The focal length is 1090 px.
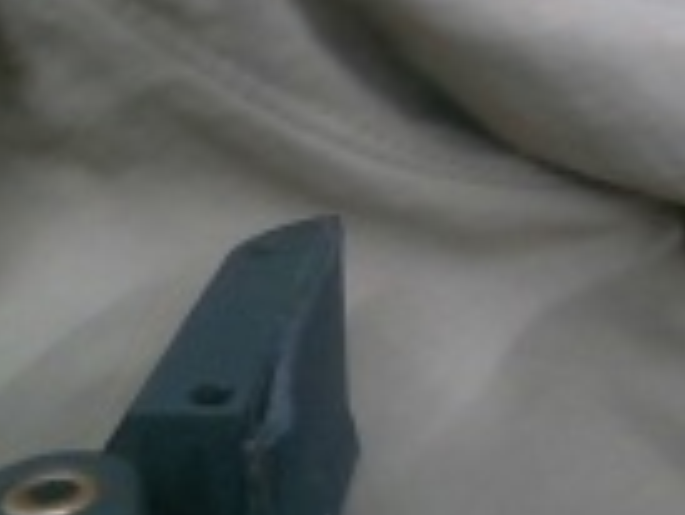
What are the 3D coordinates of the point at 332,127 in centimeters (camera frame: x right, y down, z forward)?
(-0.1, -1.3, 11.1)

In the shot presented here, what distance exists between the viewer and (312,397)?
8.3cm

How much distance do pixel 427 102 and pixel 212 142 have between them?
23 mm

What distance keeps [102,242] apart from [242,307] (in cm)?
2.7

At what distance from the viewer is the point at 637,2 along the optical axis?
0.368 ft

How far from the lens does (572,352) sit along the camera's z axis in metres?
0.105

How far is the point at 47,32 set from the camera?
0.107m

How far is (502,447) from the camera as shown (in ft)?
0.324

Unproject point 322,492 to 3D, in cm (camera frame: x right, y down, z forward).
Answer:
(-0.1, 1.8, 8.5)

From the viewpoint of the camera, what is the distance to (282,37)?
110mm

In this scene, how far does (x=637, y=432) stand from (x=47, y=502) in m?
0.055

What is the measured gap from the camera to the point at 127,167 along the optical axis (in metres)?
0.112

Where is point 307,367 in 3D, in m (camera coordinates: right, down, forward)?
(-0.002, 0.008, 0.082)

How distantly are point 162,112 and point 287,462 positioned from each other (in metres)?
0.047

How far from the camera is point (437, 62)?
11.2 cm

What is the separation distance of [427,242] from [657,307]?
2.5 cm

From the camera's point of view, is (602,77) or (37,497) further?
(602,77)

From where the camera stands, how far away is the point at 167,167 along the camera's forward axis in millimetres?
112
